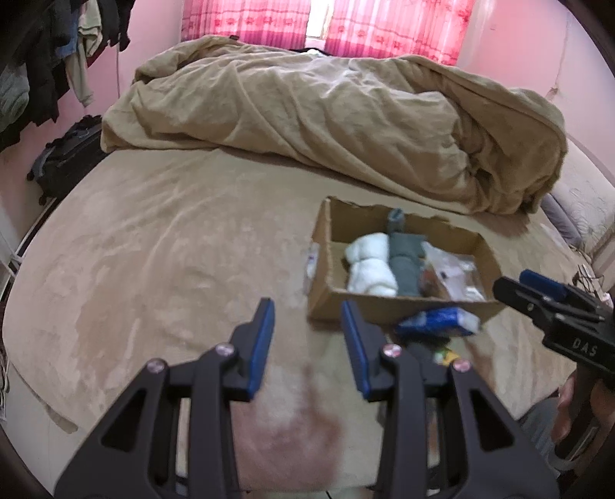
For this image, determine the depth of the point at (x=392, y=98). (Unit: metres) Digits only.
0.367
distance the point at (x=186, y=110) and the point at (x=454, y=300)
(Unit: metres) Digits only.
0.532
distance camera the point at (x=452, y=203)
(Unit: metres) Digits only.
0.452
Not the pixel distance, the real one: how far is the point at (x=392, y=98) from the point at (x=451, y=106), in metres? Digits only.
0.129
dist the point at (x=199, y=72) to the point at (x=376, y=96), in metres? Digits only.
0.370
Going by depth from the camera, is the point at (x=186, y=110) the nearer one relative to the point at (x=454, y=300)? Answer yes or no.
No
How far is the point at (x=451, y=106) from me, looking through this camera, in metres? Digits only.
0.344
